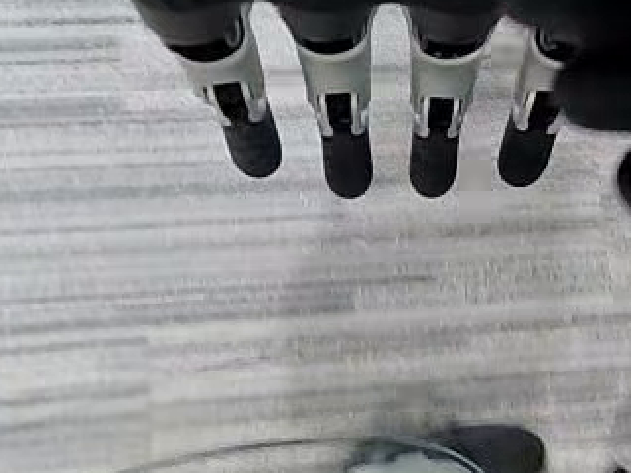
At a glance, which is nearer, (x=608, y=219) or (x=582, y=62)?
(x=582, y=62)

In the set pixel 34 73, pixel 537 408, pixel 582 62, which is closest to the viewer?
pixel 582 62

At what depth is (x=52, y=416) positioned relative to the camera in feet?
1.799

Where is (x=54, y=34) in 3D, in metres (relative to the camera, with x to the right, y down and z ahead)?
(-0.241, -0.188, 0.614)

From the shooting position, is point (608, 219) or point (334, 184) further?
point (608, 219)

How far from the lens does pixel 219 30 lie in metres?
0.110

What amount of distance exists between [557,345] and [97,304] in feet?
1.353

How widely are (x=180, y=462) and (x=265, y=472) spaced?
0.072m

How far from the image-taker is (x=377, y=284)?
1.830 ft

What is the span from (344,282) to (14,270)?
0.289 m

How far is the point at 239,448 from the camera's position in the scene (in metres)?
0.537

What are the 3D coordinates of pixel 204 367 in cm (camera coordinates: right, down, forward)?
(-9.6, 11.6, 55.1)

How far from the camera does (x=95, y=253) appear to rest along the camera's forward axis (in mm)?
575

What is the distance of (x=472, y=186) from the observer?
56.9 centimetres

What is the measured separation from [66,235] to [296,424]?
266 millimetres

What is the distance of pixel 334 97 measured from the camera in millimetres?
165

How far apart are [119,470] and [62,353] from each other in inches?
4.40

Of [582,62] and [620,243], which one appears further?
[620,243]

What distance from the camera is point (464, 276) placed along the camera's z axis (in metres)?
0.555

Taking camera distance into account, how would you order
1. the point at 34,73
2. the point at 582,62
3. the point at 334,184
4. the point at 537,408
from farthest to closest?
the point at 34,73 > the point at 537,408 > the point at 334,184 > the point at 582,62

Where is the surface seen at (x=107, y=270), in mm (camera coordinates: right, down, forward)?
(-183, 31, 571)

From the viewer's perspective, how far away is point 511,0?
6.5 centimetres

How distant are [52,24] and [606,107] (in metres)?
0.644
